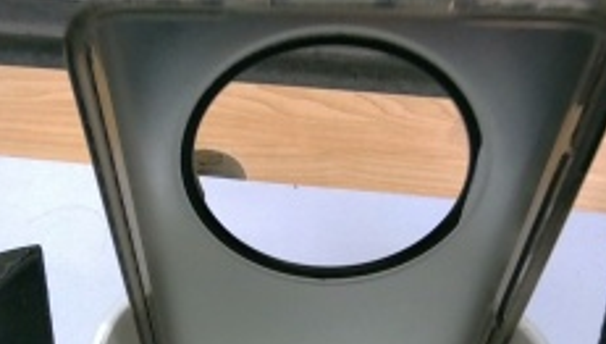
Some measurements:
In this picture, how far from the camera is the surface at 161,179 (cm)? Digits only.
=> 8.5
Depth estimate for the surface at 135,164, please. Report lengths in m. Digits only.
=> 0.083
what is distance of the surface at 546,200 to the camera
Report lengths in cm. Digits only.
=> 9.5
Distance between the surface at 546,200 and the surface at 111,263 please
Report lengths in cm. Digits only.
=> 19.6
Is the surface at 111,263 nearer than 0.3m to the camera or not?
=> Yes
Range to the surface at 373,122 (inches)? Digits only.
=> 13.2
